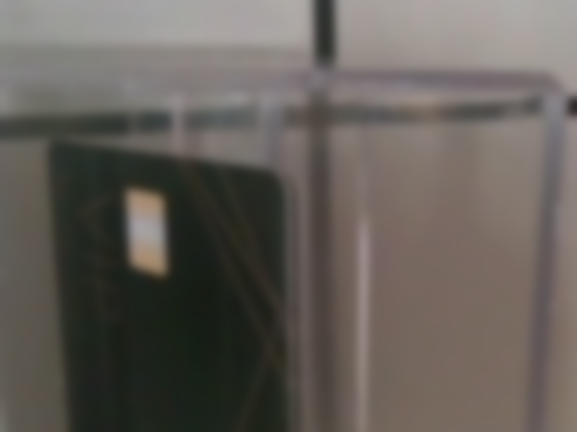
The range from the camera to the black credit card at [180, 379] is 11.4cm.
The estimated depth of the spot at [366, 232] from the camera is 16.3cm.
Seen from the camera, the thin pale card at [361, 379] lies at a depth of 16.6cm.
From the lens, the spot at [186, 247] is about 11.0cm away.
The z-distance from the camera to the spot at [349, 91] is 15.8cm.
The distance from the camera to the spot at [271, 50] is 15.5cm.
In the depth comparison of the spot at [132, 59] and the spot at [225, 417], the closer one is the spot at [225, 417].
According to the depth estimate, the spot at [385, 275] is 16.5cm from the camera.
